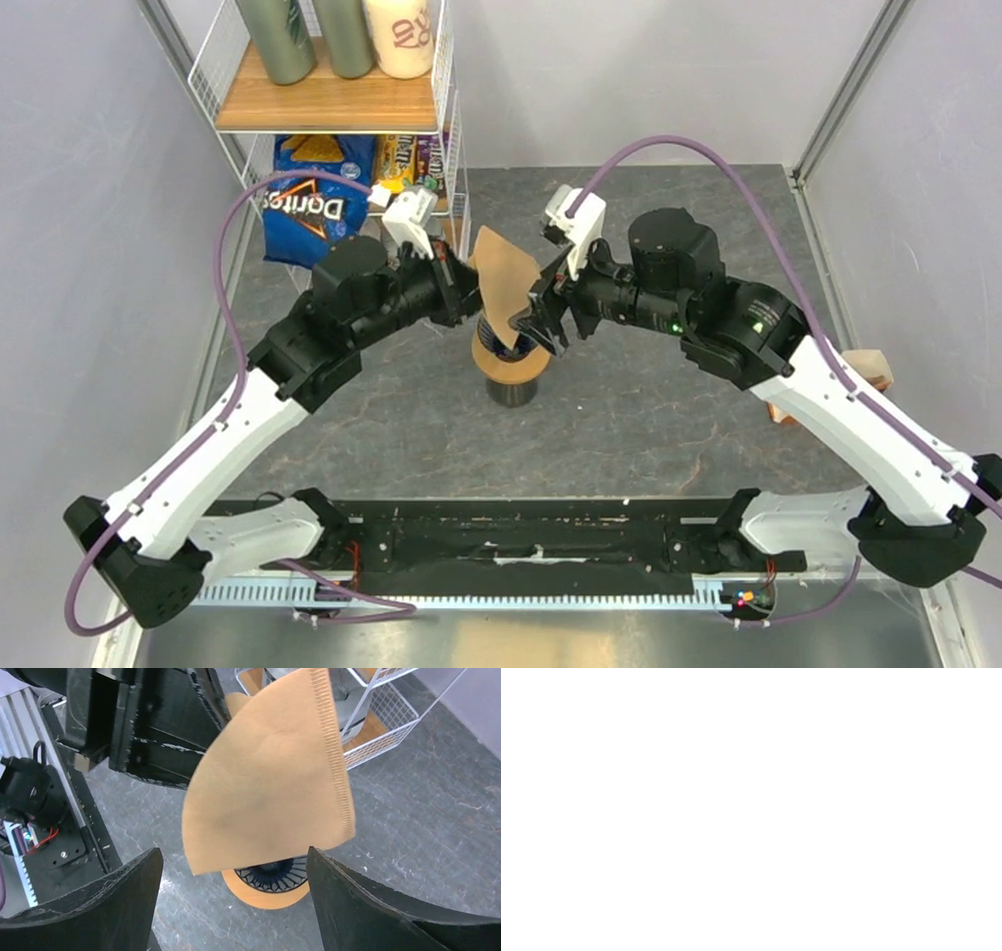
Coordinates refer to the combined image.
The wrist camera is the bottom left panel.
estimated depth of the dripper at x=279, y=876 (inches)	13.4
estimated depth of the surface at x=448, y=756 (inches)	23.2
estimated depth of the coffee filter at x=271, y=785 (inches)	6.7
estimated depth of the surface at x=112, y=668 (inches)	4.8
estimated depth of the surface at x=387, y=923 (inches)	2.8
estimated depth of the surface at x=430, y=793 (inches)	22.0
